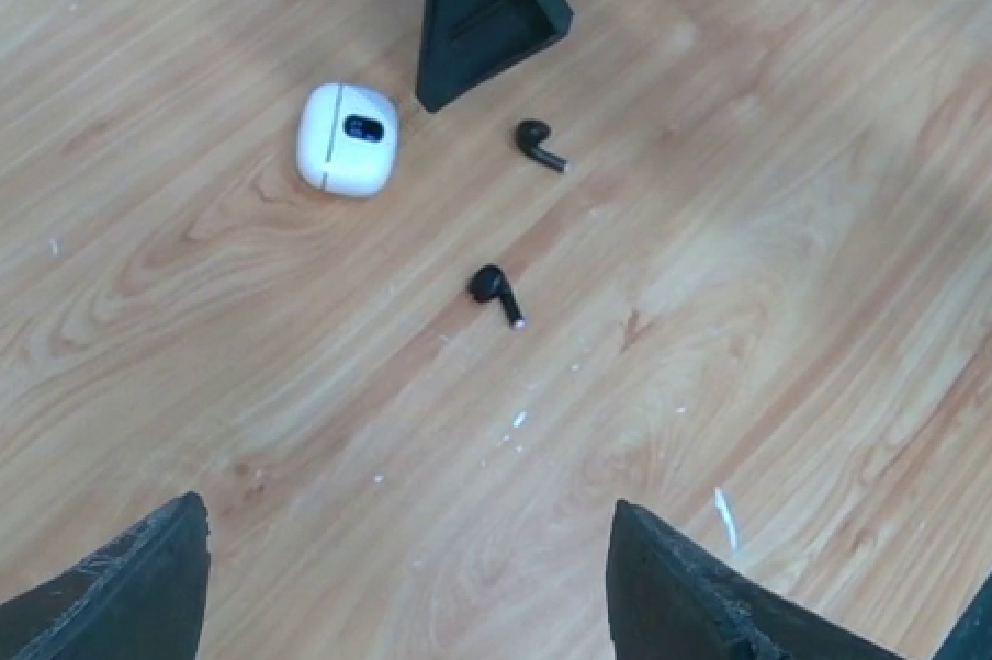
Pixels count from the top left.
Let's figure out how wide the white charging case is.
=> It's about 45 millimetres across.
How far does the camera sit from the white charging case?
=> Maybe 433 millimetres.
